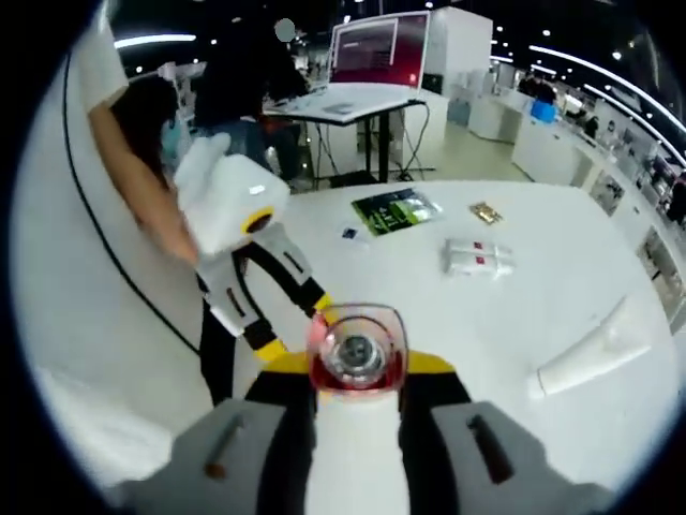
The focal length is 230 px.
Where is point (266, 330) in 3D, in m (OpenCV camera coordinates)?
(-0.072, 0.062, 0.158)

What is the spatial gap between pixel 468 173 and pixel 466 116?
6.843ft

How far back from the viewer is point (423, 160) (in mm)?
1961

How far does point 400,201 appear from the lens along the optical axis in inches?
17.74

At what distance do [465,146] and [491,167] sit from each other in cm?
61.4

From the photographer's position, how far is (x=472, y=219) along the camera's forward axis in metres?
0.412

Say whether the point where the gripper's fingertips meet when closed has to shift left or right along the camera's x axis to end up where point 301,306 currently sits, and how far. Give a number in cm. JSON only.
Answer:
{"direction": "left", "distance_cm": 6.5}

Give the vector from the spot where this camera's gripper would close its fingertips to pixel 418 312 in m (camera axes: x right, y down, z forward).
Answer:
(0.069, 0.026, 0.155)

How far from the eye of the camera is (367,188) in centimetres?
48.9

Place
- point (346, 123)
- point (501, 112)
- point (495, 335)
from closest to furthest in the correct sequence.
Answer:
point (495, 335)
point (346, 123)
point (501, 112)

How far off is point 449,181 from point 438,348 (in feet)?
1.359

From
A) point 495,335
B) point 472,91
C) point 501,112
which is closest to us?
point 495,335

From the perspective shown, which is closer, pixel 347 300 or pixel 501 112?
pixel 347 300

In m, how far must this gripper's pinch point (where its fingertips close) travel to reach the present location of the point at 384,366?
0.049

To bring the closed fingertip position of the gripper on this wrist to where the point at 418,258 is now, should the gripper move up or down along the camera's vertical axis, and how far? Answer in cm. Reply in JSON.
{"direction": "up", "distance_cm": 4.5}

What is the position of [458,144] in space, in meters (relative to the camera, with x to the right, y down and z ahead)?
(1.378, -1.472, 2.620)

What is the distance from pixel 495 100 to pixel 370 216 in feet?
11.687

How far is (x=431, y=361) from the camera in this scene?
0.095 m

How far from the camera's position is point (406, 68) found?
0.400 m

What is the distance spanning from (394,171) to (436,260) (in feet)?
6.037

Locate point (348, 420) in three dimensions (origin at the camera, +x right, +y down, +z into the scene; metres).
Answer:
(-0.010, 0.183, 0.194)

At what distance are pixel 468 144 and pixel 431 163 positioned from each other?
1250mm

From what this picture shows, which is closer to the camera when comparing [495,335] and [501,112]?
[495,335]

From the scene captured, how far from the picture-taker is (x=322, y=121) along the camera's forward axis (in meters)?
0.372

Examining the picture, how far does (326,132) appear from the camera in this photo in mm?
1563

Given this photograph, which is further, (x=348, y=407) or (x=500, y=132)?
(x=500, y=132)

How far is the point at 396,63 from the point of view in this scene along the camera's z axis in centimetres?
41.1
